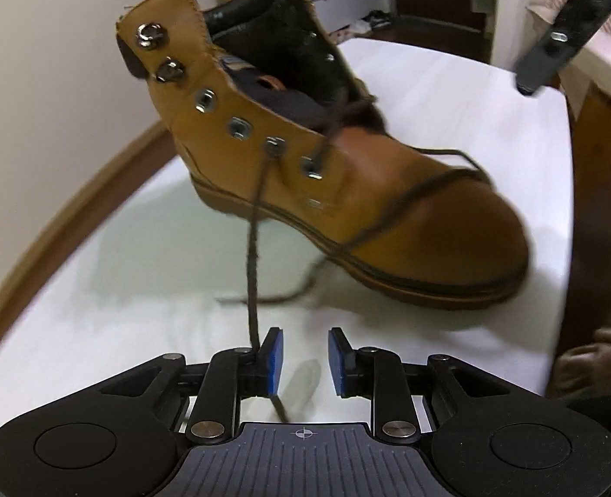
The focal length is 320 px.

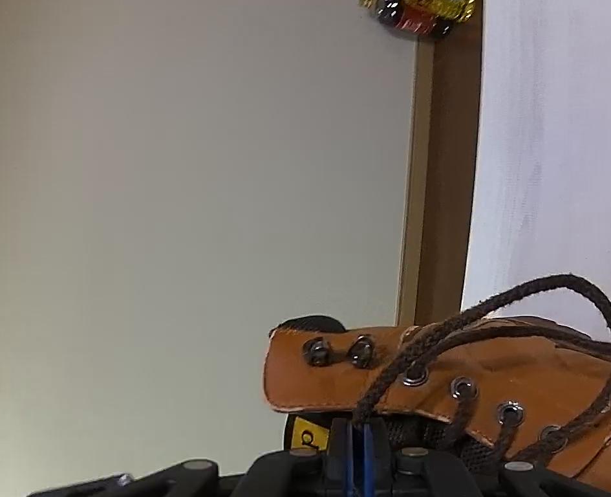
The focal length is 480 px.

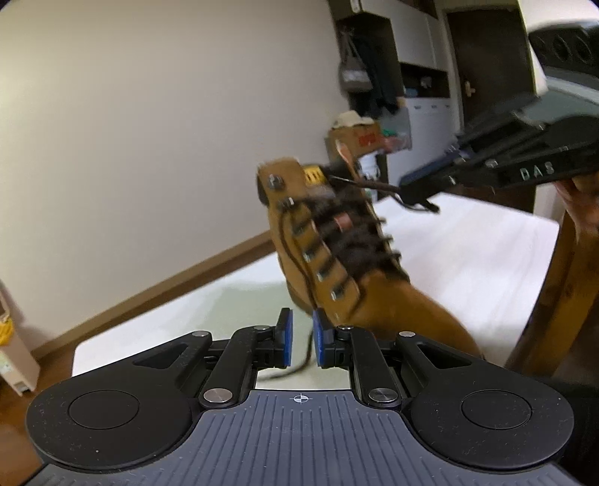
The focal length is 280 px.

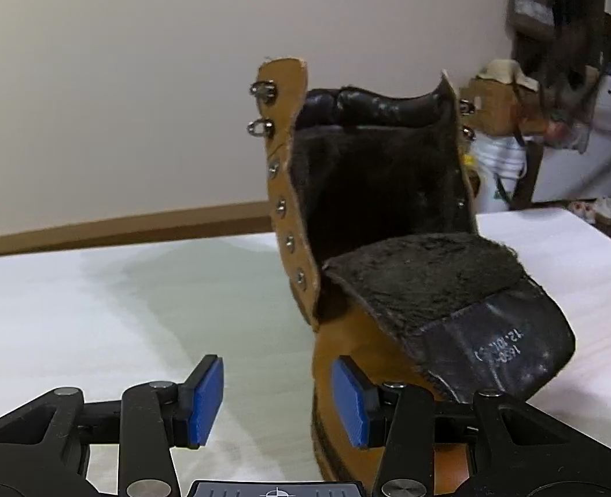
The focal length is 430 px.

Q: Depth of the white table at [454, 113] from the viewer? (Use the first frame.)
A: The white table at [454, 113] lies at roughly 0.428 m from the camera.
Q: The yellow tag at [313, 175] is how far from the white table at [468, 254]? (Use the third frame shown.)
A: The white table at [468, 254] and the yellow tag at [313, 175] are 0.283 m apart.
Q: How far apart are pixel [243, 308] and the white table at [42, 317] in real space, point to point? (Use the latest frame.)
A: Taking depth into account, pixel [243, 308] and the white table at [42, 317] are 0.170 m apart.
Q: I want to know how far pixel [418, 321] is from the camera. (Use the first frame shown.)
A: The depth of pixel [418, 321] is 0.249 m.
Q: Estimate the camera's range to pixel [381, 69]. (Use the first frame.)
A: The distance from the camera to pixel [381, 69] comes out to 0.541 m.
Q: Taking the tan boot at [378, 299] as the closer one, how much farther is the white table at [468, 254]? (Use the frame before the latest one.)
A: The depth offset of the white table at [468, 254] relative to the tan boot at [378, 299] is 0.163 m.
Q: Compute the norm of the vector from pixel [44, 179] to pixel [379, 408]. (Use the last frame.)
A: The distance from pixel [44, 179] to pixel [379, 408] is 1.910 m.
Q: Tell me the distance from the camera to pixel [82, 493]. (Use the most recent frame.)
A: The photo places pixel [82, 493] at a depth of 0.058 m.
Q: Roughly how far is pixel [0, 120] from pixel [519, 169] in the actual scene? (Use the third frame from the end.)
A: The real-world distance between pixel [0, 120] and pixel [519, 169] is approximately 1.804 m.
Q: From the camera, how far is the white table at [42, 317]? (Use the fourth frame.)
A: Measured from the camera, the white table at [42, 317] is 0.307 m away.
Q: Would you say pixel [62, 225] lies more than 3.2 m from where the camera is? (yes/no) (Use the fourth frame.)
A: No.
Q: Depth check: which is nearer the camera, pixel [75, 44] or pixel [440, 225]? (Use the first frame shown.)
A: Of pixel [75, 44] and pixel [440, 225], the one in front from the camera's view is pixel [440, 225].
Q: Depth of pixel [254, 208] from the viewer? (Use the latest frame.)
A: Seen from the camera, pixel [254, 208] lies at a depth of 1.995 m.
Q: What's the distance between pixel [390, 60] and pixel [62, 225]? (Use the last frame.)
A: The straight-line distance between pixel [390, 60] and pixel [62, 225] is 1.688 m.
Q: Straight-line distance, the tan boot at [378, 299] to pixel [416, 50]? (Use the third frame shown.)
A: The direct distance between the tan boot at [378, 299] and pixel [416, 50] works out to 2.963 m.
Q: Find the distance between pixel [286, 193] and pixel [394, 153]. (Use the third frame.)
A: Pixel [286, 193] and pixel [394, 153] sit about 2.333 m from each other.
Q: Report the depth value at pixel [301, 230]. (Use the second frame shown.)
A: As far as I can tell, pixel [301, 230] is 1.837 m from the camera.
